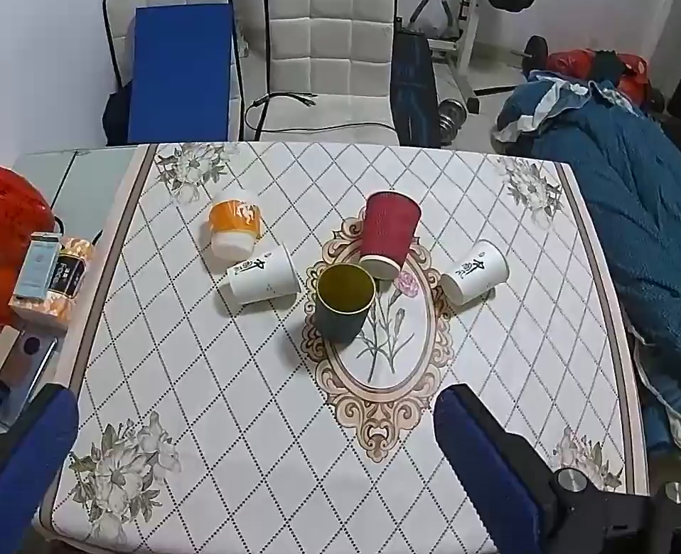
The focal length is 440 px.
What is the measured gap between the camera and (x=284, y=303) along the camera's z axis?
0.612 m

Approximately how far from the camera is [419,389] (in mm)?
566

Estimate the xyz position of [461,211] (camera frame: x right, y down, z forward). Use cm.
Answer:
(21.3, -11.0, 73.3)

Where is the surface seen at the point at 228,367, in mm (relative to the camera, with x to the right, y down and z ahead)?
(-145, 120, 554)

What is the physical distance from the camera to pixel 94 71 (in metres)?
1.026

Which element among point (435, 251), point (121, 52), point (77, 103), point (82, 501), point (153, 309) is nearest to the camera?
point (82, 501)

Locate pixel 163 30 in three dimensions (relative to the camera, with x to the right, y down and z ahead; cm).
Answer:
(-48.1, -71.8, 103.9)

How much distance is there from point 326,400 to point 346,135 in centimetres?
91.7

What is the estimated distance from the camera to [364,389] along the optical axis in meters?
0.559

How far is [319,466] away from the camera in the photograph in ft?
1.646

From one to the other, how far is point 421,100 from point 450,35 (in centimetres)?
74.2

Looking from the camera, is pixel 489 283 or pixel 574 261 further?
pixel 574 261

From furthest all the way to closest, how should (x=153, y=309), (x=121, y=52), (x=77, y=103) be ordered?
(x=121, y=52) > (x=77, y=103) > (x=153, y=309)

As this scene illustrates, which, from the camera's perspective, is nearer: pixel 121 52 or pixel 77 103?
pixel 77 103

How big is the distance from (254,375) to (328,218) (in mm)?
279

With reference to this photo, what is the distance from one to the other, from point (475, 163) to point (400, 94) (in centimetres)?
116.2

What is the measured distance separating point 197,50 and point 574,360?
1.177 metres

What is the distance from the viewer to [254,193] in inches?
28.03

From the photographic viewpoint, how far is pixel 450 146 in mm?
1868

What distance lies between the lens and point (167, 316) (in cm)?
58.2

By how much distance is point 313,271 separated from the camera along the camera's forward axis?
64.5 cm

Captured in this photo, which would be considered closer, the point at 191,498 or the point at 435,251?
the point at 191,498

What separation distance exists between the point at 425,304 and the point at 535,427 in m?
0.245
